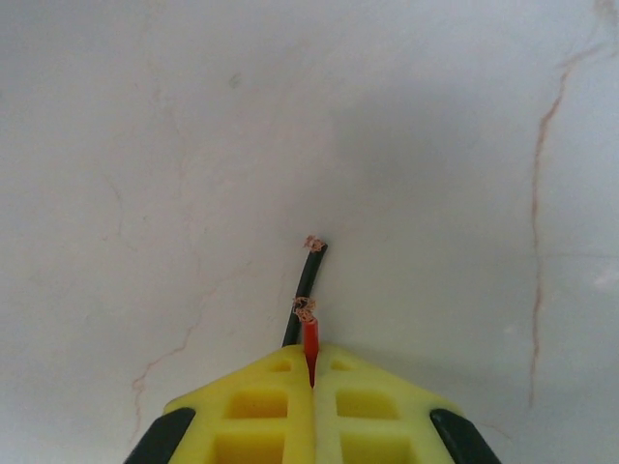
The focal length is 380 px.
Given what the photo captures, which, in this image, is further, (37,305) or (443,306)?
(37,305)

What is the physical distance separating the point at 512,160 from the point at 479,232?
0.051ft

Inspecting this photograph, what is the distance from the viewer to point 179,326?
0.332 feet

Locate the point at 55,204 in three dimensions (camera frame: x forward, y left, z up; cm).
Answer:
(10.1, 6.7, 0.7)

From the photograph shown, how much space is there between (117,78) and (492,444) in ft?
0.408

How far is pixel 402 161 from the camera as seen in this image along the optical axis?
0.080 metres

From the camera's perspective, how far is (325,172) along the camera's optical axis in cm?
8.4

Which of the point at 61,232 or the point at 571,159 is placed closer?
the point at 571,159

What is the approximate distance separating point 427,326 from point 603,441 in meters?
0.046

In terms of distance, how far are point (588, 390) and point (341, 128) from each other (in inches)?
3.08

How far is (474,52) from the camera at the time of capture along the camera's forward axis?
0.072 metres

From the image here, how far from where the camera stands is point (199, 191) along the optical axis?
3.59 inches

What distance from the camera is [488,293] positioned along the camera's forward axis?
8.2 cm

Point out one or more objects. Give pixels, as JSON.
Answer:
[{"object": "red cable", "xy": [310, 336]}]

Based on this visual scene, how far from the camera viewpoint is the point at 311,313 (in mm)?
91

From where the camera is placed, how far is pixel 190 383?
0.105 m

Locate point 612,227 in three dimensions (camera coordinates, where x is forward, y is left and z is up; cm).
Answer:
(7.4, -6.0, 0.1)

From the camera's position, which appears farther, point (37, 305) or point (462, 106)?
point (37, 305)
